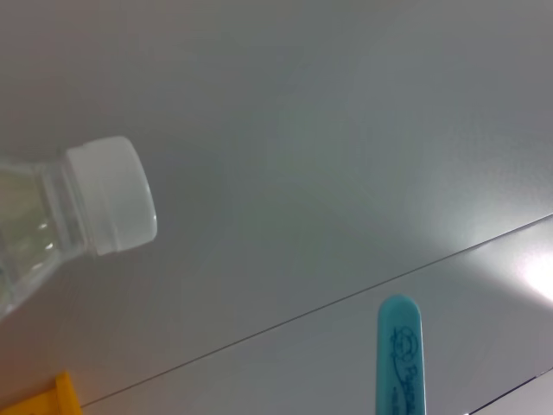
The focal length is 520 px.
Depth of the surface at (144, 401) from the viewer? I'd estimate 54.4 cm.
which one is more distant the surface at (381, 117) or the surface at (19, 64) Probably the surface at (381, 117).
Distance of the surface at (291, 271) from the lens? The camera is 55.1 cm from the surface at (291, 271).
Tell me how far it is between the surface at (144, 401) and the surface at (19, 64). Approximately 35.6 cm.
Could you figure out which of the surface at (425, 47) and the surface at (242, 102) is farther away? The surface at (425, 47) is further away.
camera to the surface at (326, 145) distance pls It's about 49.2 cm away.
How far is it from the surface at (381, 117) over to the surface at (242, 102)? About 15.3 cm apart.
